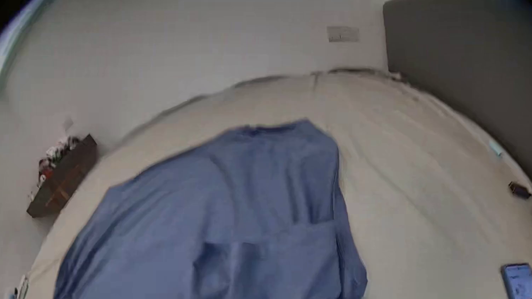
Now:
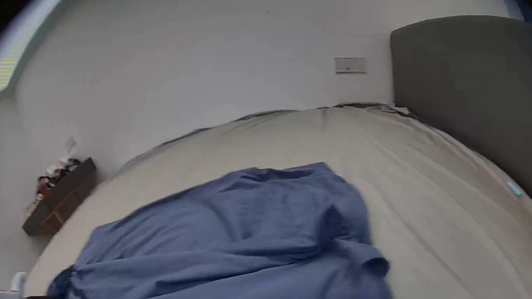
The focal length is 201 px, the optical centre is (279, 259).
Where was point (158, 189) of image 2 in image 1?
[161, 152]
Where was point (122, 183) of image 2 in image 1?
[124, 153]
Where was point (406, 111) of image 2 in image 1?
[399, 76]
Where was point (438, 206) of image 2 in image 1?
[404, 153]
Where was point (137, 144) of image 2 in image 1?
[135, 117]
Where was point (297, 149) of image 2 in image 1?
[285, 110]
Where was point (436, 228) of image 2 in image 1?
[398, 169]
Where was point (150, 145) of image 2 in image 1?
[148, 116]
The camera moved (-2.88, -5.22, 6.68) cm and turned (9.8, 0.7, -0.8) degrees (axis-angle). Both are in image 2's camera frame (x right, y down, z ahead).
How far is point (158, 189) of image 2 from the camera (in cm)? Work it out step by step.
Match in image 1: (161, 152)
Lens distortion: too large to triangulate
Depth by eye ≈ 49.2 cm
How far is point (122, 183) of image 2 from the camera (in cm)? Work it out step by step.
Match in image 1: (124, 153)
Lens distortion: too large to triangulate
Depth by eye ≈ 72.9 cm
